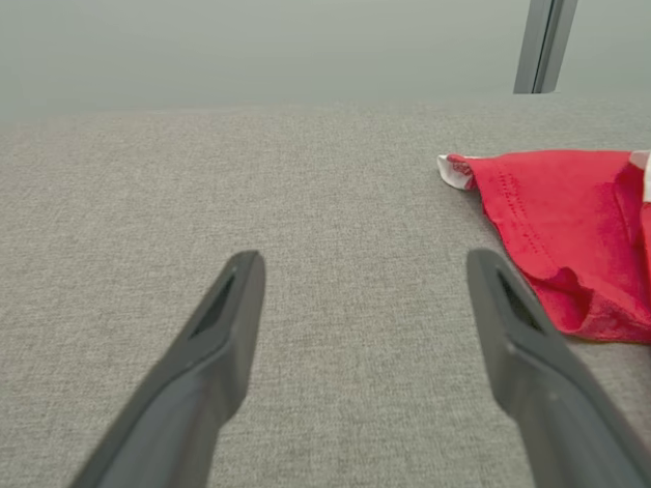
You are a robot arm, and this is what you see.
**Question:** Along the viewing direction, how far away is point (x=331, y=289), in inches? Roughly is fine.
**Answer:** 9 inches

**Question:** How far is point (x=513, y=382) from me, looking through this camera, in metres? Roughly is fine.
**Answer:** 0.08 metres

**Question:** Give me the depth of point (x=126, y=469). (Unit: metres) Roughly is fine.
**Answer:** 0.07 metres

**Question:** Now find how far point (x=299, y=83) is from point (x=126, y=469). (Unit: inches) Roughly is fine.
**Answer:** 27 inches

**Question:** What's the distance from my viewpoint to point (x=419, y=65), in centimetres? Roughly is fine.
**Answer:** 68 centimetres

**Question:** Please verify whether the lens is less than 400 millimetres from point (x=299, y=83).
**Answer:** No

